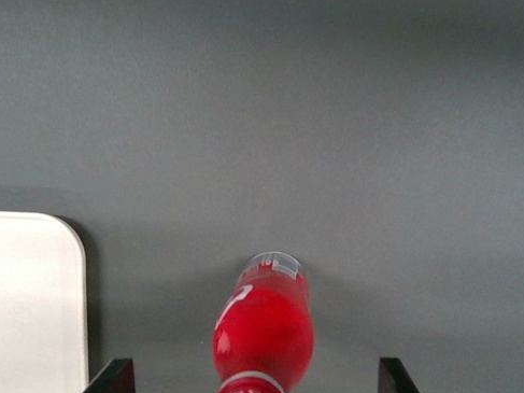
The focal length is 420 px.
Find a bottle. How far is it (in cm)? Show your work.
Pixel: (265, 331)
Opposite edges: (215, 359), (307, 366)
Size in the image = √((307 - 215)² + (366 - 359)²) = 92 px
Physical size ≈ 4.4 cm
Distance from the camera = focal length · physical size / size in the image = 420 · 4.4 / 92 = 20.1 cm
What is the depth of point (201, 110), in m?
0.303
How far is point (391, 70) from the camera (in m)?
0.298
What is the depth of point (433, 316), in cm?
32.2
